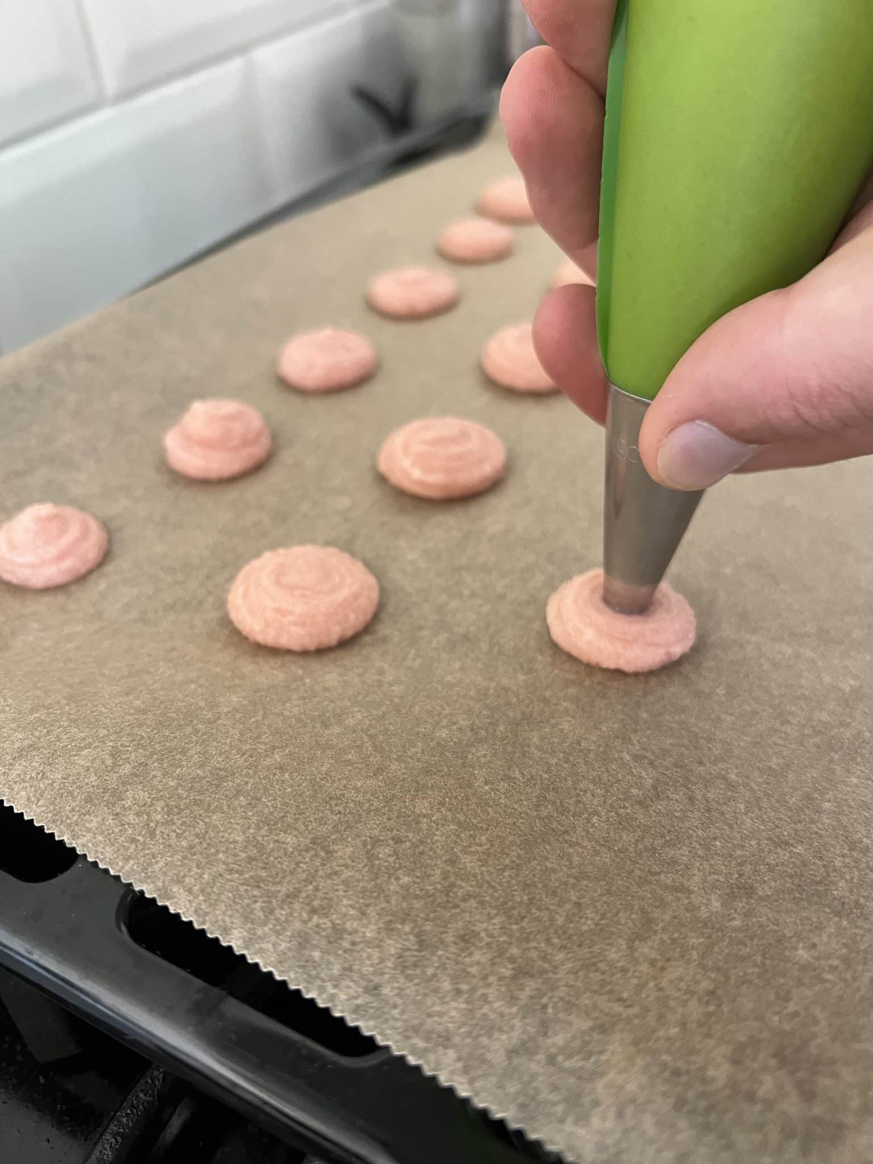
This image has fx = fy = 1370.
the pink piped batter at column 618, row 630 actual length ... 3.1cm
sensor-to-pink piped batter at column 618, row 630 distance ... 28.3cm
